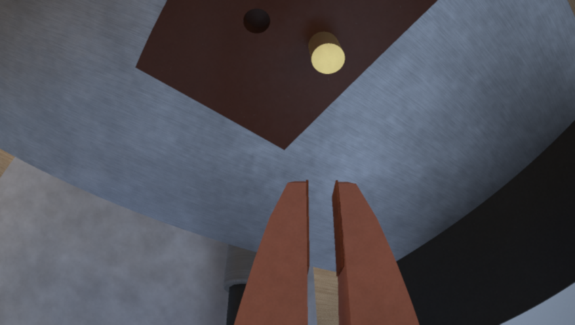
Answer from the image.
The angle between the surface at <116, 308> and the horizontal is 90°.
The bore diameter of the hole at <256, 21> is 1.8 centimetres.
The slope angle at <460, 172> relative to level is 0°.
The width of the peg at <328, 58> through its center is 2.1 centimetres.
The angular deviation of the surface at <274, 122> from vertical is 90°.
